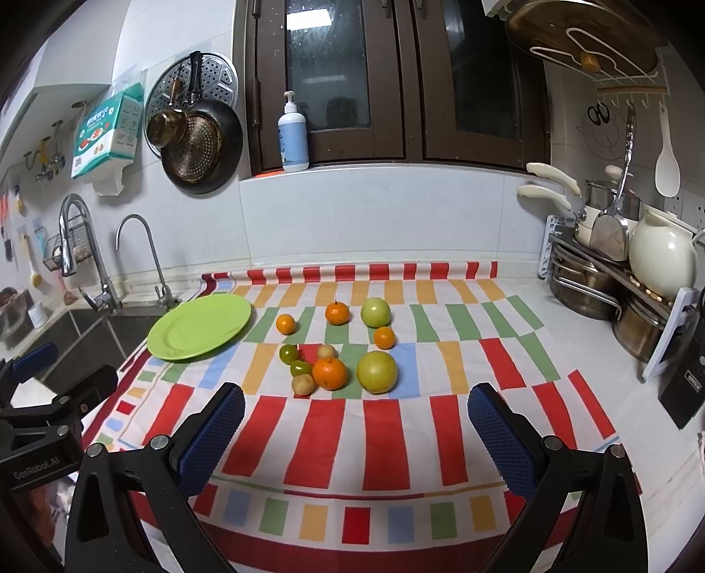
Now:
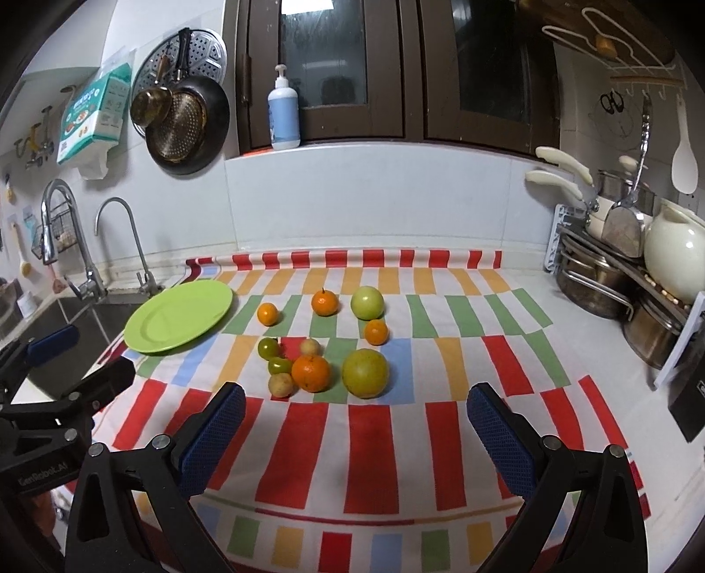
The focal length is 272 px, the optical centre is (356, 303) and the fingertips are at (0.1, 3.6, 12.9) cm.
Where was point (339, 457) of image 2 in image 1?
[356, 444]
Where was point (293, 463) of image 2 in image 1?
[316, 450]
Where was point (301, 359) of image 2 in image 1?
[320, 361]
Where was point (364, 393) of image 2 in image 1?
[376, 388]
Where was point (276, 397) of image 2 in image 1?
[299, 395]
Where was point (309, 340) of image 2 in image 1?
[325, 346]
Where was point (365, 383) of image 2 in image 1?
[377, 379]
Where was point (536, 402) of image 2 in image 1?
[528, 394]
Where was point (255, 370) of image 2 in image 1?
[278, 373]
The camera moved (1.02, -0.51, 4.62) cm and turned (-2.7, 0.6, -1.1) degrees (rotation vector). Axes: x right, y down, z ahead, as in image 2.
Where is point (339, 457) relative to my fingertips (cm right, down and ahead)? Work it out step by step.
In image 1: (356, 444)
Lens distortion: too large to triangulate
Depth ≈ 21.5 cm
Right of the camera ≈ -1.5 cm
Down from the camera ≈ 13.8 cm
Offset = (right, down, depth) − fingertips = (-1.5, 13.8, 21.5) − (0.1, 3.6, 12.9) = (-1.6, 10.2, 8.6) cm
Between the fingers? no
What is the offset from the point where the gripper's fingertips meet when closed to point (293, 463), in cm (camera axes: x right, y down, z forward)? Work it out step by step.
In image 1: (316, 450)
Lens distortion: too large to triangulate
Depth ≈ 20.8 cm
Right of the camera ≈ -5.6 cm
Down from the camera ≈ 14.3 cm
Offset = (right, down, depth) − fingertips = (-5.6, 14.3, 20.8) − (0.1, 3.6, 12.9) = (-5.7, 10.7, 7.9) cm
Between the fingers? no
